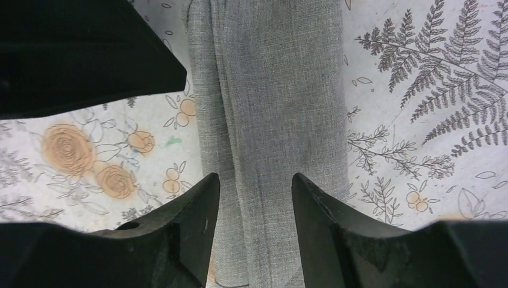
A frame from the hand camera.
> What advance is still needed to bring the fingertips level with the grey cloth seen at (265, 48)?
61 mm.
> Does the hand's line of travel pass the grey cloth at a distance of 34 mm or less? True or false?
False.
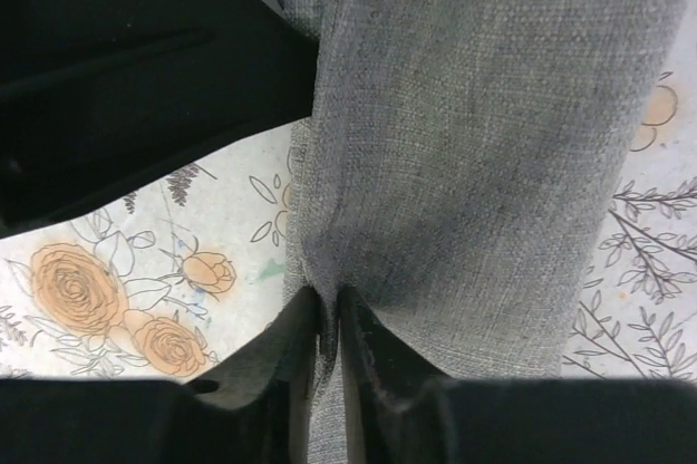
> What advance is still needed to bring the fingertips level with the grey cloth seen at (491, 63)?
27 mm.
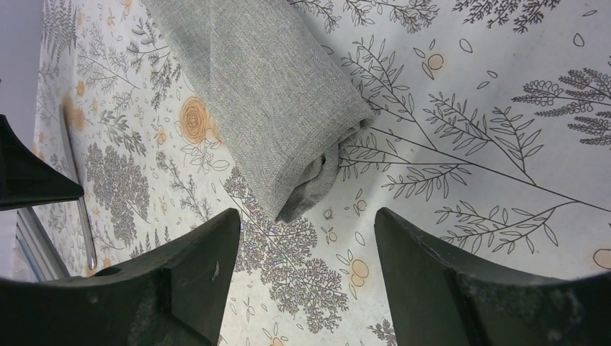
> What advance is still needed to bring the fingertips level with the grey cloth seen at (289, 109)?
54 mm.
